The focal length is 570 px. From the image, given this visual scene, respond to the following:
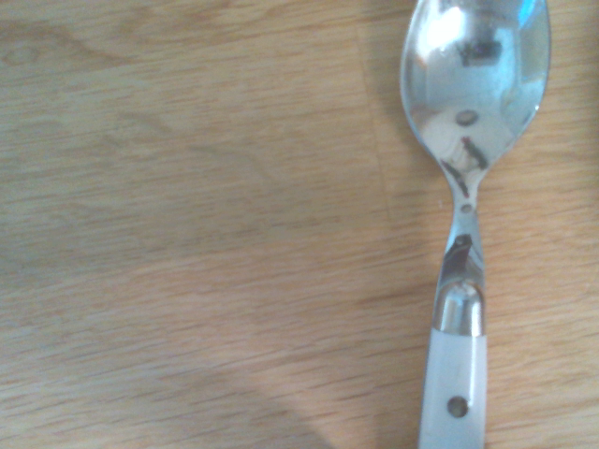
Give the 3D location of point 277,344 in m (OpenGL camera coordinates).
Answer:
(-0.006, -0.032, -0.146)

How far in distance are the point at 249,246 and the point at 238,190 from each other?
0.58 inches

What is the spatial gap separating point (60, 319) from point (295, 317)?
6.0 cm

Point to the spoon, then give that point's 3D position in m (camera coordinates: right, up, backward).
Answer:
(464, 187), at (0.040, 0.008, -0.137)

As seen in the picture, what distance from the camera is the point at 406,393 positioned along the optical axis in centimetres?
14.7

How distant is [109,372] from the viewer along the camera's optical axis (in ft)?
0.478

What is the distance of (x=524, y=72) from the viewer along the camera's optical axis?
133 millimetres

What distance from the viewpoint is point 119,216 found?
0.146 m

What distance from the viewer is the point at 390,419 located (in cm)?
14.7

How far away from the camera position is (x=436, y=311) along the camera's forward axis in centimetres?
13.4

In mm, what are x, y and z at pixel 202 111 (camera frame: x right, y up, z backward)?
(-25, 28, -146)

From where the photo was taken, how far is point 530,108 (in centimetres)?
13.4

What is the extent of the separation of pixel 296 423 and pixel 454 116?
0.086 metres

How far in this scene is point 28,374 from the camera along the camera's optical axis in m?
0.145

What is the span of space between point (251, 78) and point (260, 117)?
0.41 inches
